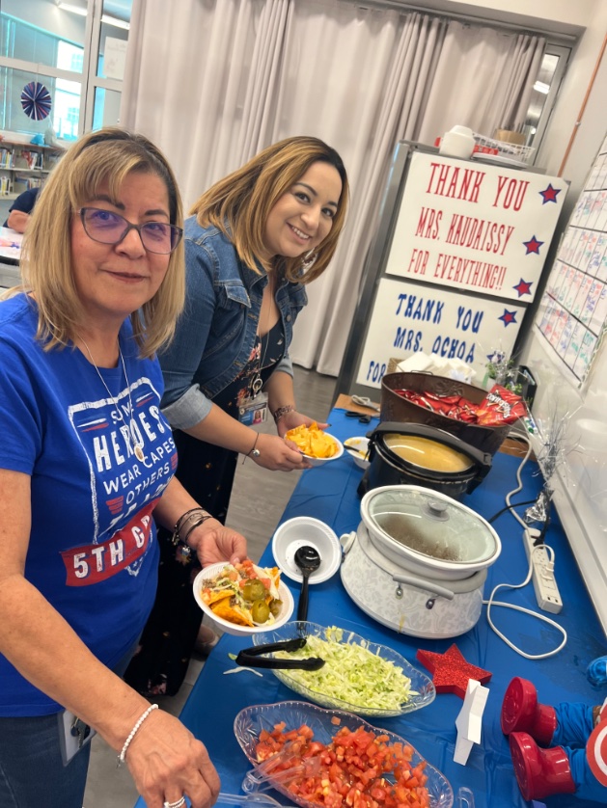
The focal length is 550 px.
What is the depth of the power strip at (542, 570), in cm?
133.5
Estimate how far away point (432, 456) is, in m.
1.381
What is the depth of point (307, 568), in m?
1.139
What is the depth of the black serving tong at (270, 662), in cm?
85.9
